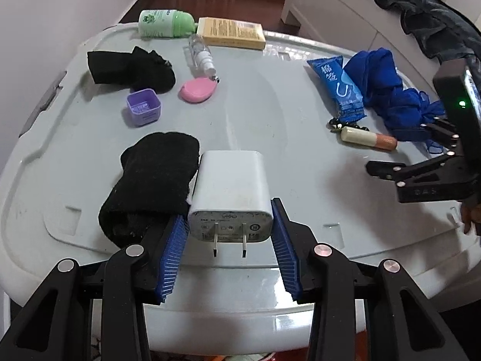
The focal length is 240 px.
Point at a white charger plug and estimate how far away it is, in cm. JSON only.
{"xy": [230, 194], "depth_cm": 11.2}
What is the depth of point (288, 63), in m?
0.352
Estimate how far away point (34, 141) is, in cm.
19.3
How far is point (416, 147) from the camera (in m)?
0.284
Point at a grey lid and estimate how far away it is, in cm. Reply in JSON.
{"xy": [267, 106], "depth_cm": 28.3}
